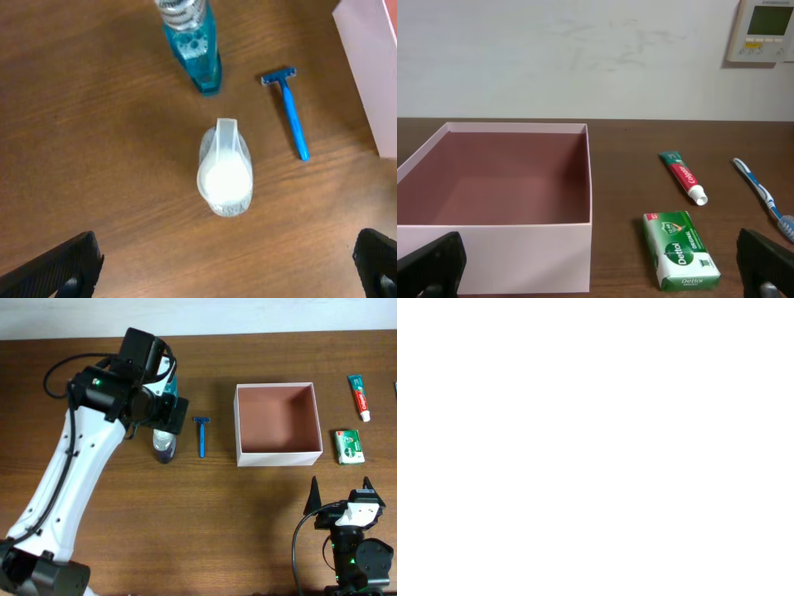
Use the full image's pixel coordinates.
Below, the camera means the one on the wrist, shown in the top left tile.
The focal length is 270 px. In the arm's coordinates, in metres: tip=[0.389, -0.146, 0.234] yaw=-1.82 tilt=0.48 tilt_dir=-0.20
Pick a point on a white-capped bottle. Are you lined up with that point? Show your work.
White-capped bottle: at (225, 172)
Spot straight below the gripper: (231, 204)
Gap right in the image: about -0.004 m
Gap up in the image: about 0.021 m
Image right, in the arm's axes = (cos(yaw), sin(yaw)) = (cos(-1.82), sin(-1.82)) = (-0.247, -0.969)
Image up, in the arm's axes = (-sin(yaw), cos(yaw)) = (0.969, -0.247)
Move = gap right * image right + gap up * image up = -0.004 * (-0.247, -0.969) + 0.021 * (0.969, -0.247) = (0.021, -0.001) m
Target = tip + move = (0.389, -0.146) + (0.021, -0.001) = (0.410, -0.147) m
Length of the move = sqrt(0.021^2 + (-0.001)^2) = 0.021 m
Lined up (within 0.02 m)? 0.021 >= 0.02, so no
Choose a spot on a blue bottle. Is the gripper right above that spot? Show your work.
Blue bottle: at (192, 45)
Spot straight below the gripper: (231, 204)
Gap right in the image: about -0.031 m
Gap up in the image: about 0.114 m
Image right, in the arm's axes = (cos(yaw), sin(yaw)) = (cos(-1.82), sin(-1.82)) = (-0.247, -0.969)
Image up, in the arm's axes = (-sin(yaw), cos(yaw)) = (0.969, -0.247)
Move = gap right * image right + gap up * image up = -0.031 * (-0.247, -0.969) + 0.114 * (0.969, -0.247) = (0.118, 0.002) m
Target = tip + move = (0.389, -0.146) + (0.118, 0.002) = (0.507, -0.144) m
Length of the move = sqrt(0.118^2 + 0.002^2) = 0.118 m
Lined up (within 0.02 m)? 0.118 >= 0.02, so no
